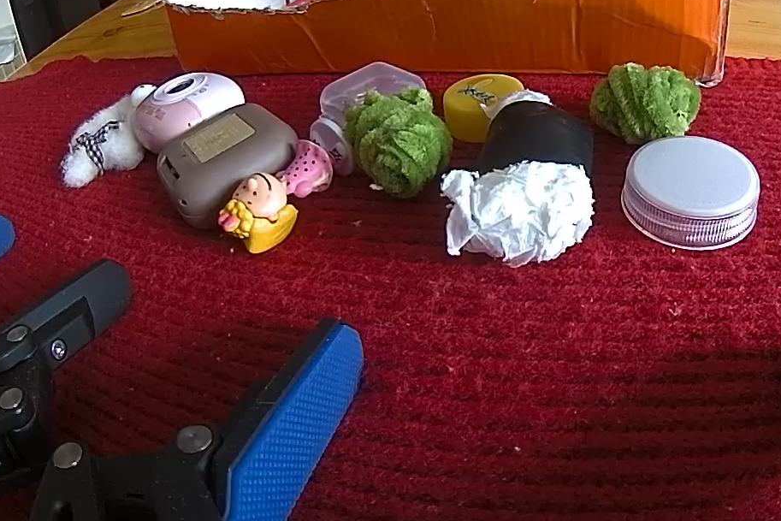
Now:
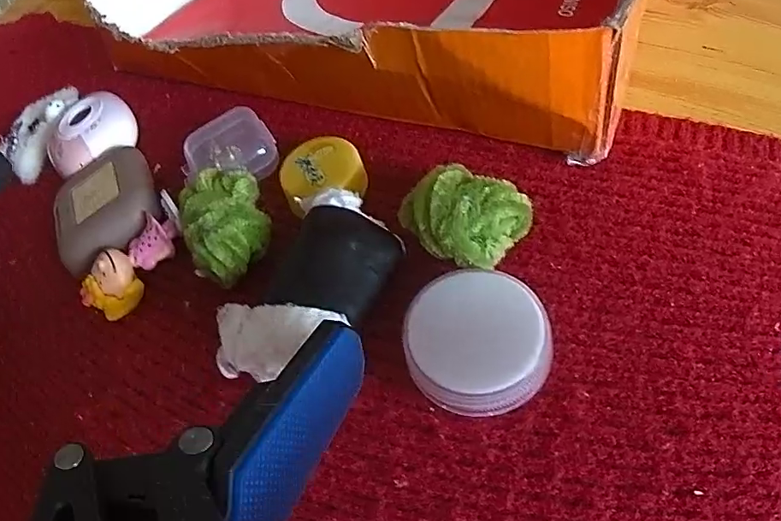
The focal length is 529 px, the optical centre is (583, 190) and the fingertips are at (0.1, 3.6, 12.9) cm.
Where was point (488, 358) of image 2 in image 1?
[719, 187]
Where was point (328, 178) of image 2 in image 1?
[498, 98]
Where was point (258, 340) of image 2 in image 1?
[500, 194]
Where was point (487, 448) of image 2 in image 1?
[736, 270]
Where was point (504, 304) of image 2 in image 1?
[712, 152]
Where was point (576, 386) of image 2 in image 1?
out of view
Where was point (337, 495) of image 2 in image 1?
[609, 345]
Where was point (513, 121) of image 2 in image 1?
[648, 48]
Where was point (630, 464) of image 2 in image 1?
out of view
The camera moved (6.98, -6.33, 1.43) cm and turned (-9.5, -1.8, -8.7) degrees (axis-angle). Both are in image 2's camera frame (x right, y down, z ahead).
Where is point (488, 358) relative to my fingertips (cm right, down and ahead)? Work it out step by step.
Same point in image 1: (719, 187)
Lens distortion: small
With the camera's turn undone = (719, 187) rotated by (9.5, 1.8, 8.7) degrees = (744, 121)
Parallax in x = 744 − 488 = 256 px
Pixels from centre = 744 − 583 = 161 px
Depth = (focal length × move right − pixels from centre × move ahead) / parallax = (529 × 6.98 − 161 × 1.43) / 256 = (3692.42 − 230.23) / 256 = 3462.19 / 256 = 13.5 cm
Right of the camera ≈ -2.5 cm
Down from the camera ≈ 4.5 cm
Offset = (right, down, depth) − fingertips = (-2.5, 4.5, 13.5) − (0.1, 3.6, 12.9) = (-2.6, 0.9, 0.6) cm
Between the fingers? maybe
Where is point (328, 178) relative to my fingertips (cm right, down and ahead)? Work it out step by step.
Same point in image 1: (498, 98)
Lens distortion: too large to triangulate
Depth ≈ 16.0 cm
Right of the camera ≈ -8.4 cm
Down from the camera ≈ -0.4 cm
Offset = (right, down, depth) − fingertips = (-8.4, -0.4, 16.0) − (0.1, 3.6, 12.9) = (-8.5, -4.0, 3.1) cm
Between the fingers? no
